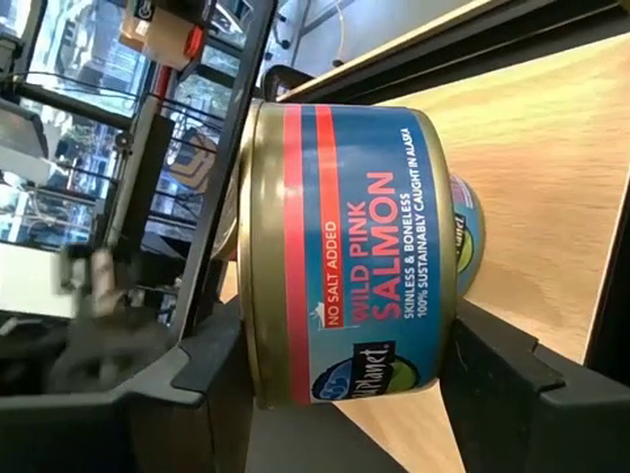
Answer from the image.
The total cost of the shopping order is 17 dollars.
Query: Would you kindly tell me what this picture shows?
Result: The picture shows a black gripper holding a can of wild pink salmon in front of a light wooden surface.
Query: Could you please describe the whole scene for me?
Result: A black gripper is holding a can of wild pink salmon with a blue label and red stripes, and another can is partly hidden behind it. Below and behind the cans is a light wooden surface with black edging. On the left, the background is cluttered with dark frames, equipment and bright windows.
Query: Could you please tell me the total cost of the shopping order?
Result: The total cost of the shopping order is 17 dollars.
Query: Looking at this photo, would you say the spot at (352,133) is nearer to the camera than the spot at (469,51)? (yes/no)
Result: Yes.
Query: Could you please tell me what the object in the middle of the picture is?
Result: A can of wild pink salmon
